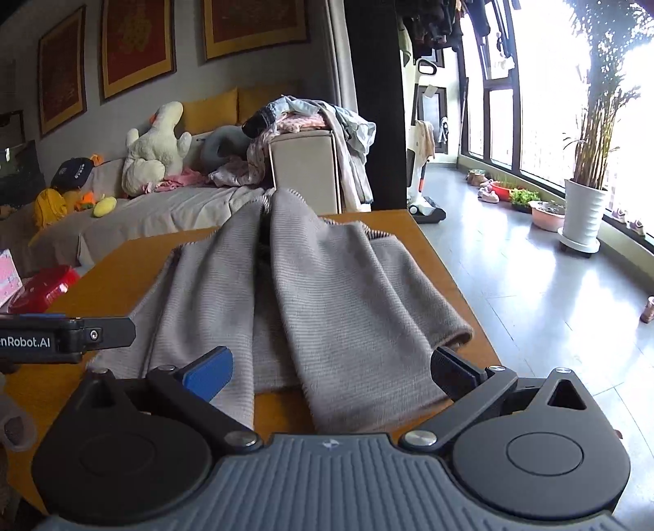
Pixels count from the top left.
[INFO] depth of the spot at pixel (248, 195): 44 inches.
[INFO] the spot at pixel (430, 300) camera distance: 10 inches.
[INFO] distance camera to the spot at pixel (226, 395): 7 inches.
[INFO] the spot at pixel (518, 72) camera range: 79 inches.
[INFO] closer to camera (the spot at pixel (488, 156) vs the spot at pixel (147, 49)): The spot at pixel (147, 49).
